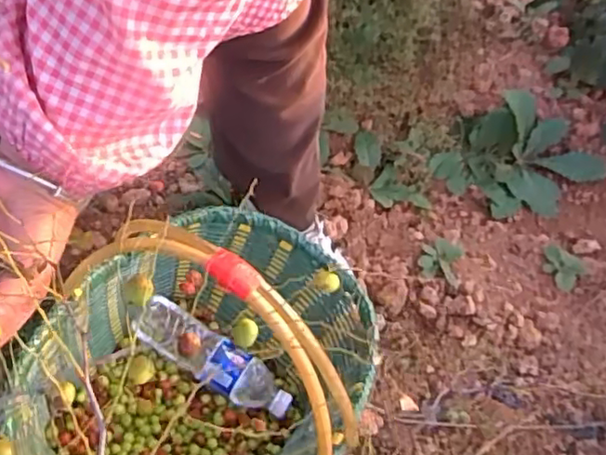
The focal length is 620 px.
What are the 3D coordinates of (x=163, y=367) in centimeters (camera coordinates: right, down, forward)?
(-18.8, 18.6, 80.6)

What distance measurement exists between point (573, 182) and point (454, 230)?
0.819 ft

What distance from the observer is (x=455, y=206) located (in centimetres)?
113.9

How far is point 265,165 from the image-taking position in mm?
768

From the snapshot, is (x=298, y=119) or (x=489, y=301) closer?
(x=298, y=119)

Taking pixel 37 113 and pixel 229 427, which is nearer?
pixel 37 113

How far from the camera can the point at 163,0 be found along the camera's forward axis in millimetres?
292

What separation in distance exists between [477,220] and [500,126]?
0.178 meters

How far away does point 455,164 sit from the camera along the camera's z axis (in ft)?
3.856

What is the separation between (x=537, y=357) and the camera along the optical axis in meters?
0.997

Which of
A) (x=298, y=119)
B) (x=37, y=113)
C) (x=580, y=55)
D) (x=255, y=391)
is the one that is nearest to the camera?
(x=37, y=113)

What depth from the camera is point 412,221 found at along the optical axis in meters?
1.063

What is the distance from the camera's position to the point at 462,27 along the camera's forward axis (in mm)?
1212

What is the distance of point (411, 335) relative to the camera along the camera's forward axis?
975mm

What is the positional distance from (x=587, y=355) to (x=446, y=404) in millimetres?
241

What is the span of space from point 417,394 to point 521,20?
0.736 meters

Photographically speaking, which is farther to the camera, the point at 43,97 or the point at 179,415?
the point at 179,415

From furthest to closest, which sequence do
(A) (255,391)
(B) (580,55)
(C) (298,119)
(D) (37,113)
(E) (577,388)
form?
(B) (580,55) → (E) (577,388) → (A) (255,391) → (C) (298,119) → (D) (37,113)

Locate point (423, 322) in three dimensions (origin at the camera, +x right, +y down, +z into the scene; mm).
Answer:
(169, 142, 983)

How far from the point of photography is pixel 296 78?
0.680 m

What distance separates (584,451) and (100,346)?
671 millimetres

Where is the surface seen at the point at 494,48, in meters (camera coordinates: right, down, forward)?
(0.333, -0.325, 1.248)

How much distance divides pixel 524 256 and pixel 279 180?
19.08 inches
